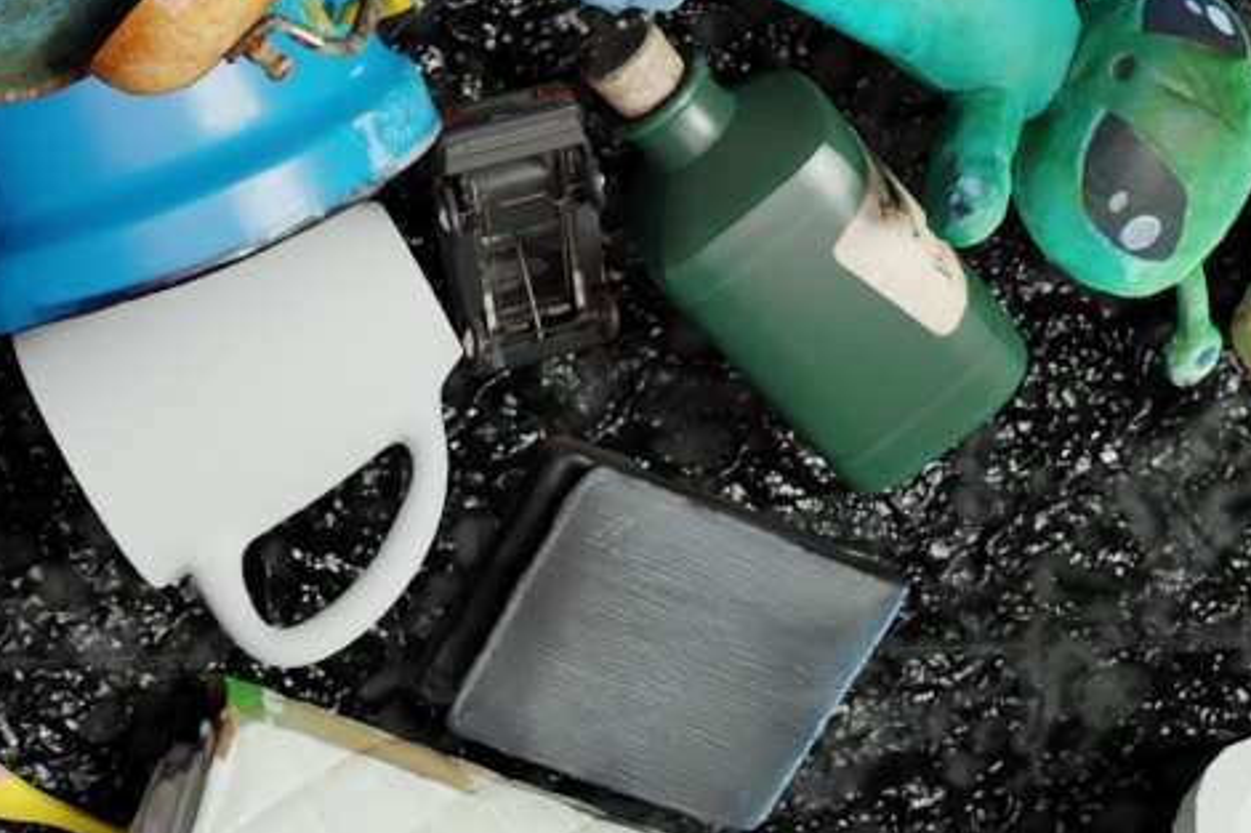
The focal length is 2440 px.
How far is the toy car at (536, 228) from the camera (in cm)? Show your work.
Endpoints: (489, 97), (549, 360)
Physical size ≈ 6.7 cm
Size in the image = √((549 - 489)² + (360 - 97)²) = 270 px
Distance from the camera = focal length × physical size / size in the image = 2440 × 6.7 / 270 = 60.5 cm
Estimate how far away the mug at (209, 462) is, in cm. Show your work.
Endpoints: (83, 492), (461, 348)
Physical size ≈ 9.7 cm
Size in the image = √((461 - 83)² + (492 - 348)²) = 404 px
Distance from the camera = focal length × physical size / size in the image = 2440 × 9.7 / 404 = 58.6 cm
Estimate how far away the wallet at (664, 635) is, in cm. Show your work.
Endpoints: (480, 573), (832, 716)
Physical size ≈ 10.6 cm
Size in the image = √((832 - 480)² + (716 - 573)²) = 380 px
Distance from the camera = focal length × physical size / size in the image = 2440 × 10.6 / 380 = 68.1 cm
